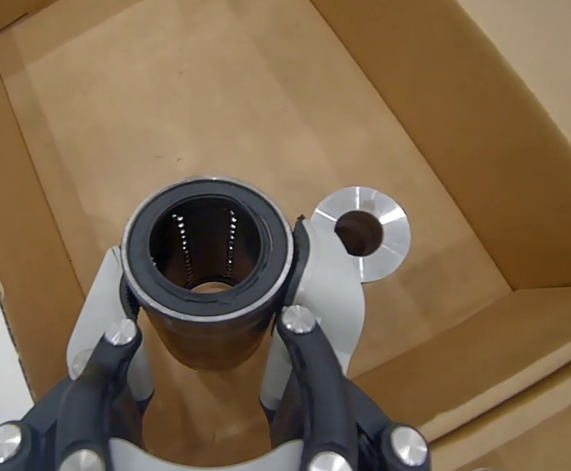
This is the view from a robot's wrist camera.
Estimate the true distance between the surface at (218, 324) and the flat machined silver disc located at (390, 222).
7.7 centimeters
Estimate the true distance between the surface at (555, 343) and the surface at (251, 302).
10.2 centimeters
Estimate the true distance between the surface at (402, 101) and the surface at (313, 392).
16.6 centimeters
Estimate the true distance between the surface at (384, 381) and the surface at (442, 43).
14.7 centimeters
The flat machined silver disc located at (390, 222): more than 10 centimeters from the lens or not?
Yes
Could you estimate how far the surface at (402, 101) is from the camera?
19.0 centimeters
